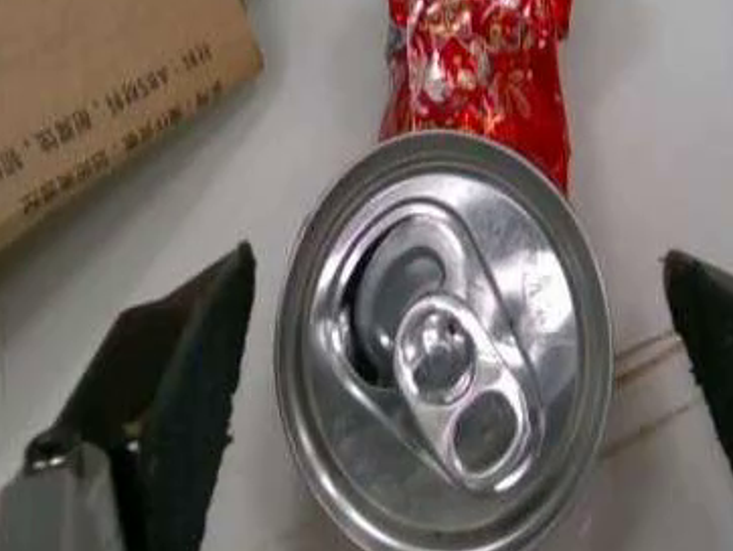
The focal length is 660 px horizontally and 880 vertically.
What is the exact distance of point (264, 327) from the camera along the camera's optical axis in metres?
0.152

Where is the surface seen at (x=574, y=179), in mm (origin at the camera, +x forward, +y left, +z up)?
(150, -48, 17)

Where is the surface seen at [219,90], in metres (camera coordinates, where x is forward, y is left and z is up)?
(0.173, 0.038, 0.037)

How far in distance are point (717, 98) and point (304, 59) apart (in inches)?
4.22

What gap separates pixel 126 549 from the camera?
0.087 m

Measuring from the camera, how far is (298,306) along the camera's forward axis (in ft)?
0.354

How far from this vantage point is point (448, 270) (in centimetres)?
10.4

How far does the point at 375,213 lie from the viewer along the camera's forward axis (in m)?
0.105

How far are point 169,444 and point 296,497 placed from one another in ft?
0.149

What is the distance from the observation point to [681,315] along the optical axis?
0.405ft

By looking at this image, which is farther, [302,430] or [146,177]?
[146,177]

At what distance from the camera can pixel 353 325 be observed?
0.108 metres

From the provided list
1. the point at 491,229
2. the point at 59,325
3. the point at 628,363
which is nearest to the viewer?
the point at 491,229

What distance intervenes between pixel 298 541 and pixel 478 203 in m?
0.063

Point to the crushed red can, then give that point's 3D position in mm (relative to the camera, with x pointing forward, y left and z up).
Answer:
[454, 276], at (104, -14, 0)

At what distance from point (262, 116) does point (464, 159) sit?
92 millimetres

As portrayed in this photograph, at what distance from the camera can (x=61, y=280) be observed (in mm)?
172

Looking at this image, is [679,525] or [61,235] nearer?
[679,525]
